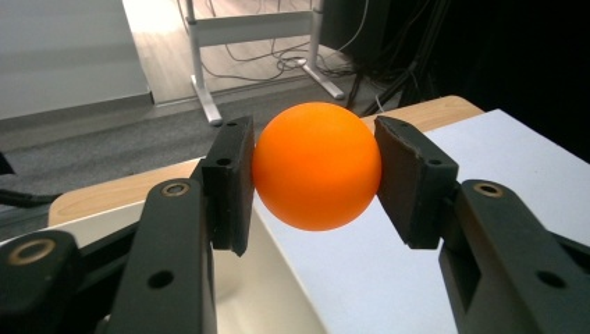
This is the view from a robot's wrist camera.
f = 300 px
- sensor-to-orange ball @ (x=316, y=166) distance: 0.09 m
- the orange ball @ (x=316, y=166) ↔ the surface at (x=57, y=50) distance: 1.77 m
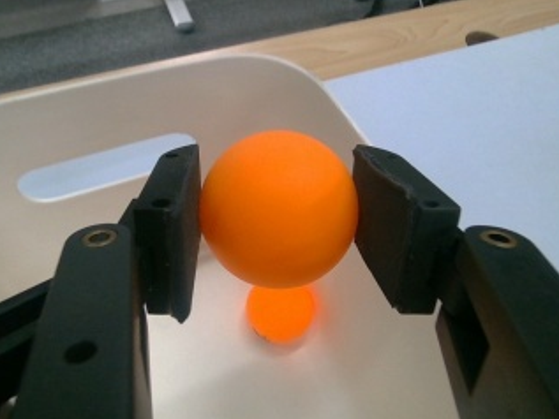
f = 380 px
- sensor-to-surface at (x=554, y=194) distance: 0.34 m
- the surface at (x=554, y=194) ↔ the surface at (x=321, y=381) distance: 0.26 m
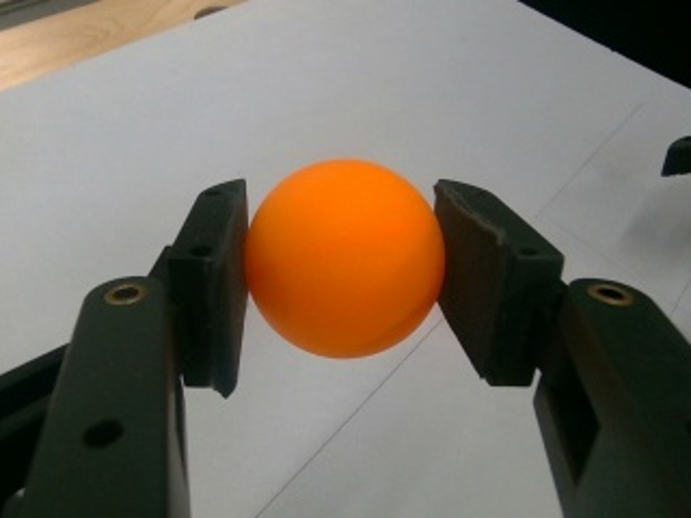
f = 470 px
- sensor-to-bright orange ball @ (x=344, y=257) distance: 0.09 m
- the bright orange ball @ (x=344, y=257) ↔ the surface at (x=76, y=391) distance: 0.05 m
